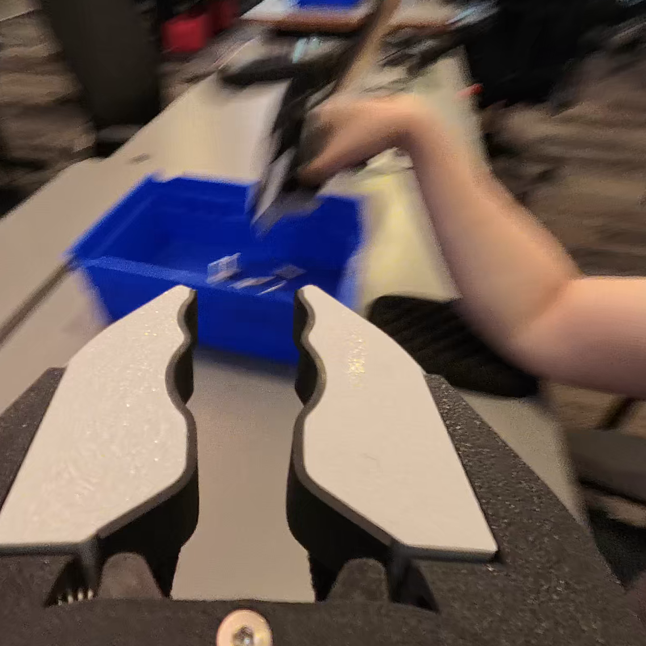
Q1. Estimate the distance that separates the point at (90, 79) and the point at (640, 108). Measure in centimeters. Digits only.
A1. 360

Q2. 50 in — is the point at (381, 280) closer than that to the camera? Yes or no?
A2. yes

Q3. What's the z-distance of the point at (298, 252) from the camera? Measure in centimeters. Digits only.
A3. 63

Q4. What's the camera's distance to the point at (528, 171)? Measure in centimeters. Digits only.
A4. 262

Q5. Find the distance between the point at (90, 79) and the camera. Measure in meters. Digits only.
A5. 1.19

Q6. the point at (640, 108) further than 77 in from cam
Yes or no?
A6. yes

